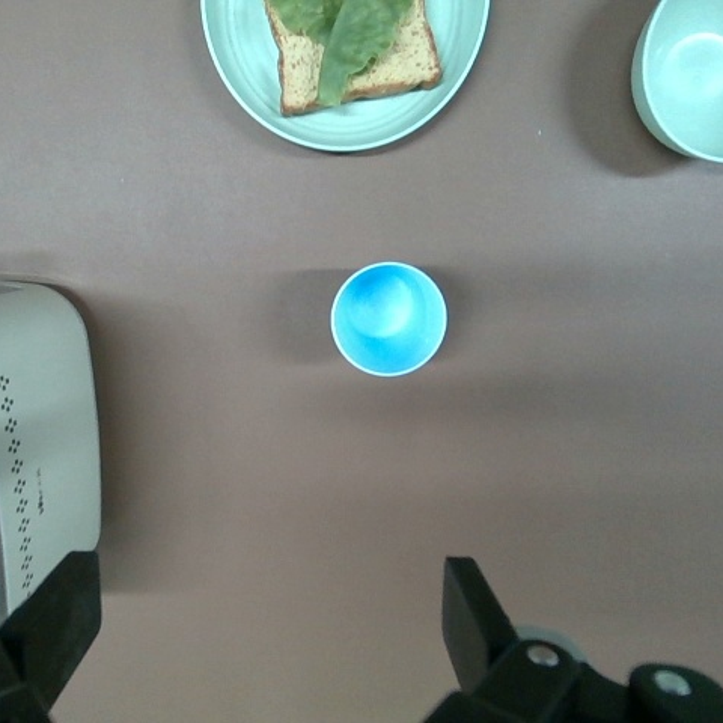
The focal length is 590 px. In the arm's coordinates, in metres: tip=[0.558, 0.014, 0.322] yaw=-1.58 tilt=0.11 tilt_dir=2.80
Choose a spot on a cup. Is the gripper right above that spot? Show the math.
Cup: at (389, 315)
Spot straight below the gripper: (310, 367)
Gap right in the picture ≈ 0.064 m
Gap up in the picture ≈ 0.042 m
Picture right, in the arm's axes = (cos(yaw), sin(yaw)) = (cos(-1.58), sin(-1.58)) = (-0.009, -1.000)
Picture up, in the arm's axes = (-sin(yaw), cos(yaw)) = (1.000, -0.009)
Move = gap right * picture right + gap up * picture up = 0.064 * (-0.009, -1.000) + 0.042 * (1.000, -0.009) = (0.041, -0.064) m
Goal = tip + move = (0.558, 0.014) + (0.041, -0.064) = (0.599, -0.050) m
Distance to move = sqrt(0.041^2 + (-0.064)^2) = 0.076 m
Lined up (within 0.02 m)? 0.076 >= 0.02, so no
